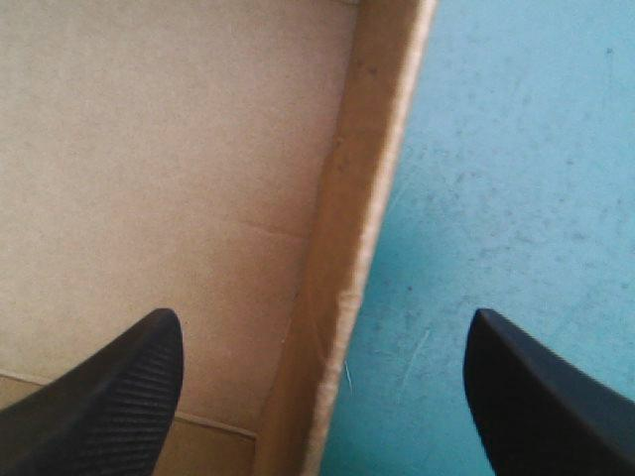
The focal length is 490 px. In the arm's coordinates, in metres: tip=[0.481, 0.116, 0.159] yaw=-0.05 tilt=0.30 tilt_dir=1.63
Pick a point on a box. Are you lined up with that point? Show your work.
Box: at (199, 153)
Where the gripper would land: (322, 343)
Error right in the picture ≈ -0.051 m
Error up in the picture ≈ 0.052 m
Picture right, in the arm's axes = (cos(yaw), sin(yaw)) = (cos(-0.05), sin(-0.05)) = (0.999, -0.050)
Picture up, in the arm's axes = (-sin(yaw), cos(yaw)) = (0.050, 0.999)
Move = error right * picture right + error up * picture up = -0.051 * (0.999, -0.050) + 0.052 * (0.050, 0.999) = (-0.048, 0.054) m
New position = tip + move = (0.481, 0.116) + (-0.048, 0.054) = (0.433, 0.170) m
Length of the move = sqrt((-0.048)^2 + 0.054^2) = 0.072 m
Lined up (within 0.02 m)? 0.072 >= 0.02, so no
